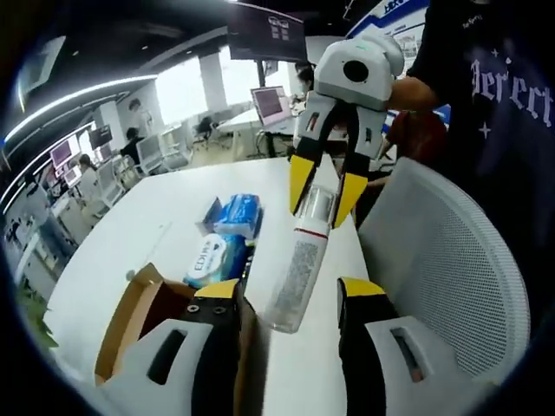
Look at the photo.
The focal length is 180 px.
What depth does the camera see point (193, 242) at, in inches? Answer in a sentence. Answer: Along the camera's viewing axis, point (193, 242) is 17.7 in out.
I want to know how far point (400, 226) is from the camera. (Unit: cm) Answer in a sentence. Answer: The z-distance from the camera to point (400, 226) is 29.2 cm.
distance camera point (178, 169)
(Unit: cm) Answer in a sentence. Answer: Point (178, 169) has a depth from the camera of 201.6 cm.
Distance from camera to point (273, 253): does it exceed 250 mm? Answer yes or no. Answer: yes
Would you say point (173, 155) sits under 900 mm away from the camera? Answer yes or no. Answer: no
